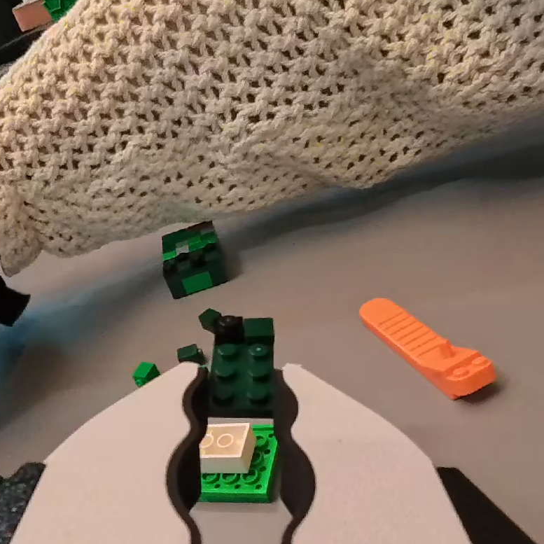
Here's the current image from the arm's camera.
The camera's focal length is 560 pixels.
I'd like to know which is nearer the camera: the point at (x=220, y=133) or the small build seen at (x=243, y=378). It looks like the small build seen at (x=243, y=378) is nearer.
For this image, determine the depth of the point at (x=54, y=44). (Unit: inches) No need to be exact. The depth is 11 in.
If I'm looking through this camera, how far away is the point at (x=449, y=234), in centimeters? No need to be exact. Somewhere near 30 cm.
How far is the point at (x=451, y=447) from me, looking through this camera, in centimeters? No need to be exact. I'd estimate 19 cm.
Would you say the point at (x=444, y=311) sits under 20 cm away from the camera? No
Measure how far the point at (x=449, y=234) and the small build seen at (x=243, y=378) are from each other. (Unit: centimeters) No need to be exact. Just about 19 cm.
